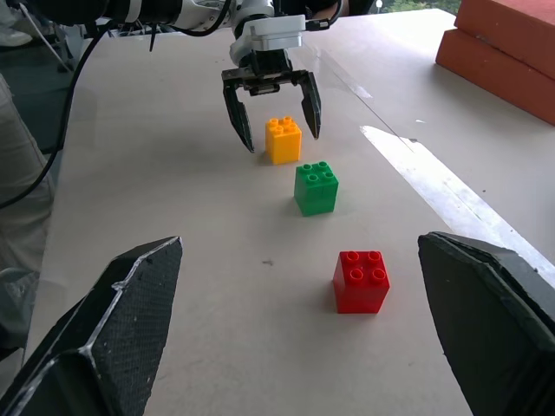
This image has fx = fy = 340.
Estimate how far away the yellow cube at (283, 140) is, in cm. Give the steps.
True size ≈ 4.7 cm
Edge pixels: (283, 119), (283, 163)
Size in pixels = 163 − 119 = 44 px
Distance = focal length × true size ÷ size in pixels = 340 × 4.7 ÷ 44 = 36.3 cm
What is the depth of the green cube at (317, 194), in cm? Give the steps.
True size ≈ 4.5 cm
Edge pixels: (312, 164), (320, 212)
Size in pixels = √((320 − 312)² + (212 − 164)²) = 49 px
Distance = focal length × true size ÷ size in pixels = 340 × 4.5 ÷ 49 = 31.2 cm
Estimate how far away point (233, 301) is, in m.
0.256
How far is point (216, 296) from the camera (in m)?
0.258
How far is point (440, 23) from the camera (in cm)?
71.4
